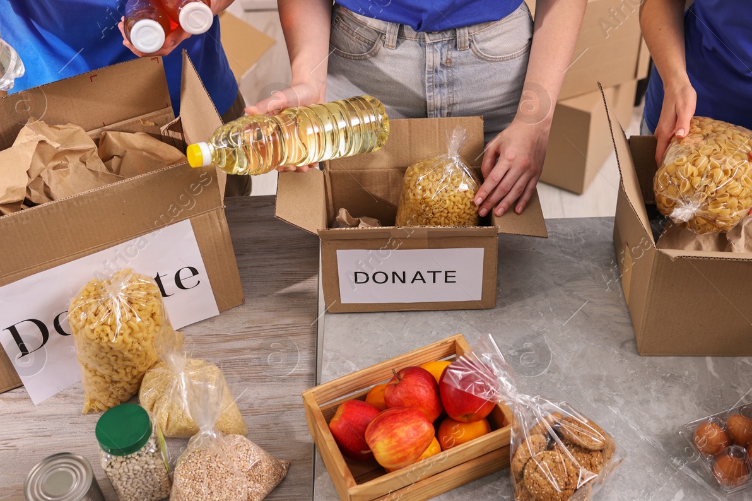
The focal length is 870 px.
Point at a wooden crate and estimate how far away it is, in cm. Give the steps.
Pixel: (417, 476)
Endpoints: (315, 442), (508, 448)
Size in pixels = √((508 − 315)² + (448 − 442)²) = 193 px
Real size ≈ 24.6 cm
Depth = focal length × real size ÷ size in pixels = 870 × 24.6 ÷ 193 = 110.9 cm
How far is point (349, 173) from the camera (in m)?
1.473
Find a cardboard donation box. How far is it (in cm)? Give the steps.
Pixel: (392, 247)
Endpoints: (277, 196), (546, 235)
Size in pixels = √((546 − 277)² + (235 − 196)²) = 272 px
Real size ≈ 42.0 cm
Depth = focal length × real size ÷ size in pixels = 870 × 42.0 ÷ 272 = 134.3 cm
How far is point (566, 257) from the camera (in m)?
1.486
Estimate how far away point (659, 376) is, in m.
1.270
